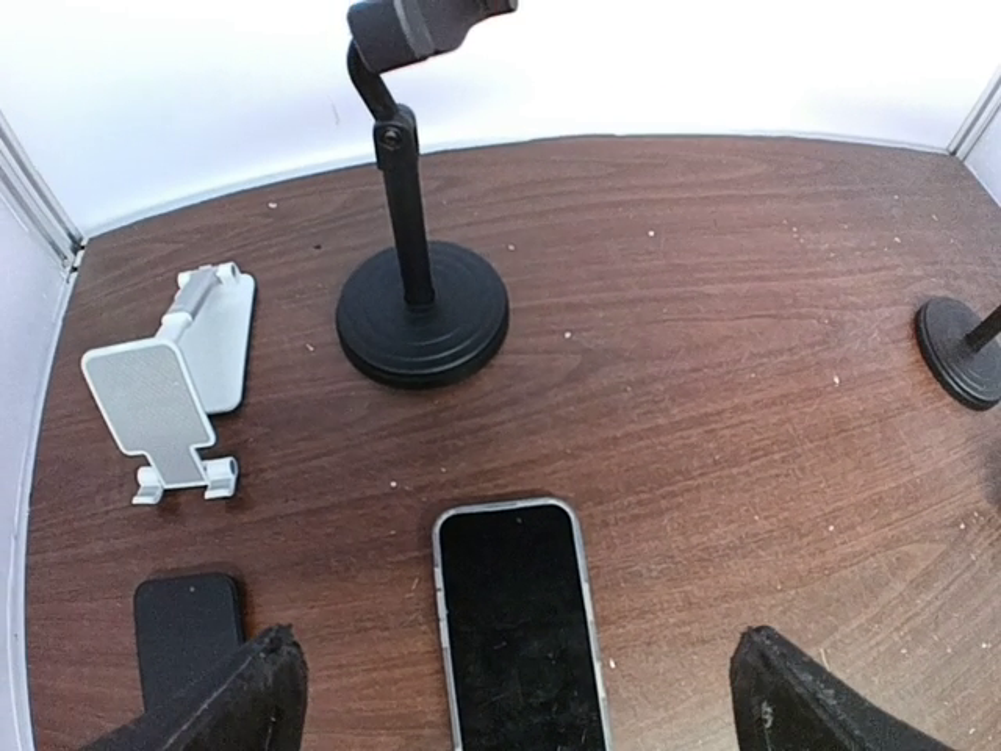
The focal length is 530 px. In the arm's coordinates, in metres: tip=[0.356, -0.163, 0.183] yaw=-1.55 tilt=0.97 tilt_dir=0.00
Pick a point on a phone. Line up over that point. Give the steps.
Phone: pixel (516, 614)
Going straight down, the gripper lands at: (505, 670)
Gap right in the picture ≈ 0.006 m
Gap up in the picture ≈ 0.029 m
Picture right, in the arm's axes = (cos(yaw), sin(yaw)) = (cos(-1.55), sin(-1.55)) = (0.021, -1.000)
Picture up, in the arm's axes = (-sin(yaw), cos(yaw)) = (1.000, 0.021)
Move = gap right × picture right + gap up × picture up = 0.006 × (0.021, -1.000) + 0.029 × (1.000, 0.021) = (0.029, -0.005) m
New position = tip + move = (0.356, -0.163) + (0.029, -0.005) = (0.385, -0.168) m
Length of the move = √(0.029² + (-0.005)²) = 0.029 m
Lined up to begin with (within 0.02 m)? 0.029 ≥ 0.02, so no
